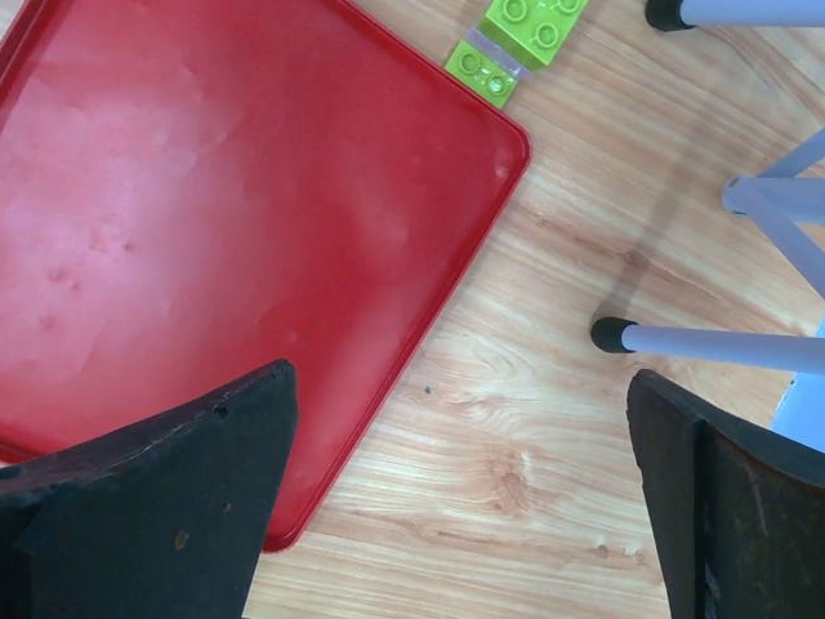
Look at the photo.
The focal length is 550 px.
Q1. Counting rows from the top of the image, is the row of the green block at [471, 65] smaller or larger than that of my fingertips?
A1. smaller

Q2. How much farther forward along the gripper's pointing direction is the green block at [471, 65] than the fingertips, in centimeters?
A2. 16.4

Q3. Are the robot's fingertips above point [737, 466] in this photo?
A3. yes

